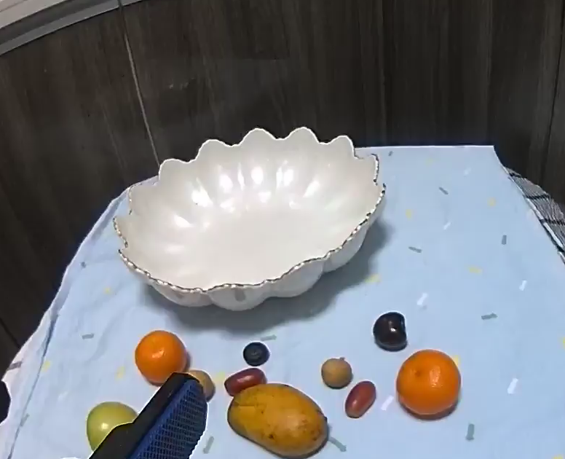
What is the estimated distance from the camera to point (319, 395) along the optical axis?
1.069ft

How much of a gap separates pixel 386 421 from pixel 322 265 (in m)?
0.13

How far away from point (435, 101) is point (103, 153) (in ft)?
1.78

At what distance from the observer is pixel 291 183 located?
547 mm

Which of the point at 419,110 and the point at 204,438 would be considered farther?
the point at 419,110

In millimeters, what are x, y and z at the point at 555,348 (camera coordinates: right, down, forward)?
(214, 96, 301)

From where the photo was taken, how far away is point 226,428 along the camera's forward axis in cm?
31.7

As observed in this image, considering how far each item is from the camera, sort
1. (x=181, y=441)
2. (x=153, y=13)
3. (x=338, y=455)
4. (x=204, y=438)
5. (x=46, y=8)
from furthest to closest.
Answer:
(x=153, y=13) → (x=46, y=8) → (x=204, y=438) → (x=338, y=455) → (x=181, y=441)

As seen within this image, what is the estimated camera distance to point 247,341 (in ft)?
1.27

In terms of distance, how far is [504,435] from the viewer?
0.847ft

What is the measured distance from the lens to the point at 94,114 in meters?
0.63

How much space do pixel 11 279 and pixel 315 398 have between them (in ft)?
2.04

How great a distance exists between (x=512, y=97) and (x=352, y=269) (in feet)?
1.13

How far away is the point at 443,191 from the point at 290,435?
0.35 meters

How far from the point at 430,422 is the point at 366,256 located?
7.69 inches

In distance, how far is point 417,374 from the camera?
0.28 meters

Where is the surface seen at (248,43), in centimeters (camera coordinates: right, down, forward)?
(-6.5, -29.5, 67.9)

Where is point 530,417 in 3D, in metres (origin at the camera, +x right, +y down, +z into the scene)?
(0.169, 0.135, 0.262)

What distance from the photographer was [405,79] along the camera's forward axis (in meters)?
0.75

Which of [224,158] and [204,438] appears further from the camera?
[224,158]

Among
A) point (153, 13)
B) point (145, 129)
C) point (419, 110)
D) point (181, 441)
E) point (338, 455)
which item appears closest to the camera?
point (181, 441)

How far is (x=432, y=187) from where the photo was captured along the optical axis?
0.52m

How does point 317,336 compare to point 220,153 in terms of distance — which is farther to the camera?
point 220,153
